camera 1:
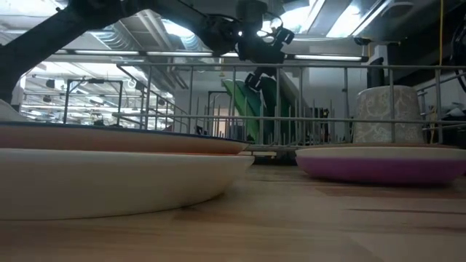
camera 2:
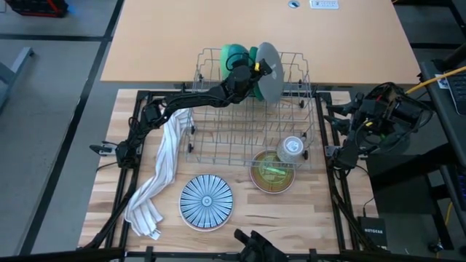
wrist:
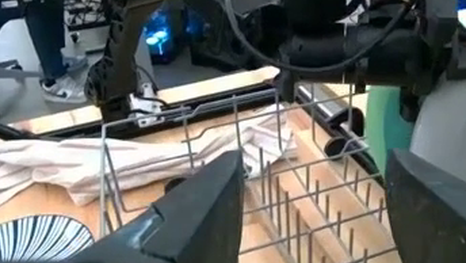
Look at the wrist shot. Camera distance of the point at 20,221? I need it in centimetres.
66.9cm

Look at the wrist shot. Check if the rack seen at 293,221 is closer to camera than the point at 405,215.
No

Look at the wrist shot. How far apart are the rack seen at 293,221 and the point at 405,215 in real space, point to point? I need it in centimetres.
56.2cm

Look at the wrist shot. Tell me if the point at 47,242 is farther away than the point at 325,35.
Yes

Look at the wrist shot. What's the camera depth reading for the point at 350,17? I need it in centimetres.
39.1cm

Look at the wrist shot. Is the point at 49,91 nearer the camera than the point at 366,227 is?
No

